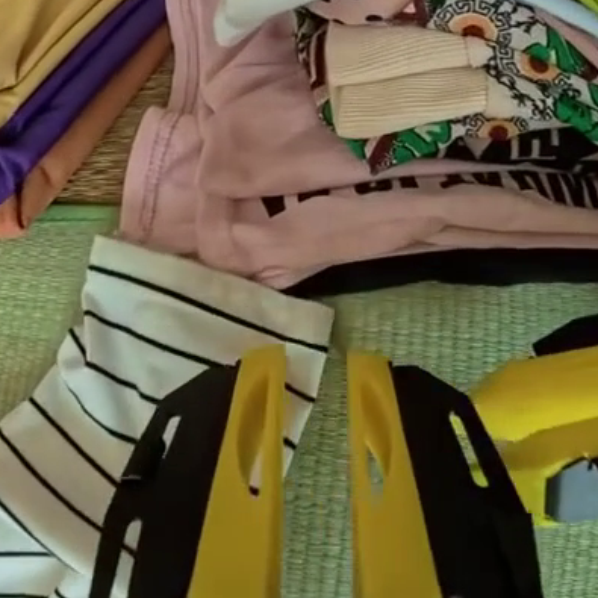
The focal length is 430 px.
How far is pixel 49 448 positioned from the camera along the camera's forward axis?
21.2cm

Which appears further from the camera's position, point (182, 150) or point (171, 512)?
point (182, 150)

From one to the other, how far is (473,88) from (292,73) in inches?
4.66

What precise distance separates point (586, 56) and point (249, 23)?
149mm

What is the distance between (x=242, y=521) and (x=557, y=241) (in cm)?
22.6

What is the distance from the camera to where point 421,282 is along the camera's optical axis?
24.6 cm

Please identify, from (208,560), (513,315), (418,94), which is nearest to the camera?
(208,560)

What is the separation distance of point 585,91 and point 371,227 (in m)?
0.12

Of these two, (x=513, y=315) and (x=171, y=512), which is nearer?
(x=171, y=512)

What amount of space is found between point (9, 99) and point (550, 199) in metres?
0.31

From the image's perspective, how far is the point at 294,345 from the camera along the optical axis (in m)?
0.23

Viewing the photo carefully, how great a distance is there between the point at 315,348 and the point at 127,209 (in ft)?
0.48

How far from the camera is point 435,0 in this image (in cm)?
14.6

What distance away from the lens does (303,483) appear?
0.692 ft

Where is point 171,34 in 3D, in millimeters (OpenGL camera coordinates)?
(-99, 210, -298)

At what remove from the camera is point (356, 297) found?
245 mm

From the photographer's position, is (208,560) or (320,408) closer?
(208,560)

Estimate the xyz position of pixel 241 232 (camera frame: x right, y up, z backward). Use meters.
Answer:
(-0.031, 0.037, -0.234)

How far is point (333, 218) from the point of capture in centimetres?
22.1

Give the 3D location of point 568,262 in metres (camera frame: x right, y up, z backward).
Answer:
(0.165, 0.028, -0.233)

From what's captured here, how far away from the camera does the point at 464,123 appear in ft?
0.58

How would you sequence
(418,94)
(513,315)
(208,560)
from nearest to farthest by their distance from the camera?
(208,560) → (418,94) → (513,315)

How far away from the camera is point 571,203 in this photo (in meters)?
0.21
